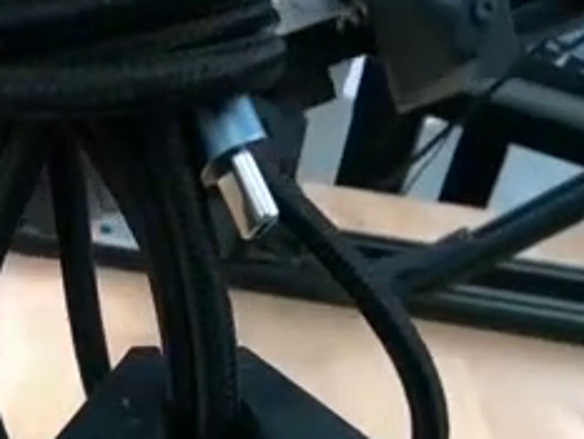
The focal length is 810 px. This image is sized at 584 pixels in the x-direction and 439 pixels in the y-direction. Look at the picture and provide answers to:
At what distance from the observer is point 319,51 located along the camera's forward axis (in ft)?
0.709

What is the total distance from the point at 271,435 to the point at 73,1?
0.146ft

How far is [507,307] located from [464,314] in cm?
2.8

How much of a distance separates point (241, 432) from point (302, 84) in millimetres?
150

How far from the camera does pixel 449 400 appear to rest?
19.63 inches

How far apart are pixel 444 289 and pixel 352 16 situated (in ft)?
1.254

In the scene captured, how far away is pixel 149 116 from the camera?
0.253 feet

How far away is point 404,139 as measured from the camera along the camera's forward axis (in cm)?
88.8

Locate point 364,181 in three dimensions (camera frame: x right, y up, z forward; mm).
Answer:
(71, 39, 903)

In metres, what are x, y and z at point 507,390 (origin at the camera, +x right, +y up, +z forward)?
(0.124, -0.102, 0.519)

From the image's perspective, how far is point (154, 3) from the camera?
7.3 cm

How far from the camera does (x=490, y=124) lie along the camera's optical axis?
0.823 metres

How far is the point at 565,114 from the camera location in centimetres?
78.4

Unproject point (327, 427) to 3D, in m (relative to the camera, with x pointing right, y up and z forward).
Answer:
(0.003, -0.021, 0.082)

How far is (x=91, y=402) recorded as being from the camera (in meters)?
0.084

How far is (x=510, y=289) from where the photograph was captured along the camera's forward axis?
1.956 feet

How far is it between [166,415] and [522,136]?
0.768 meters
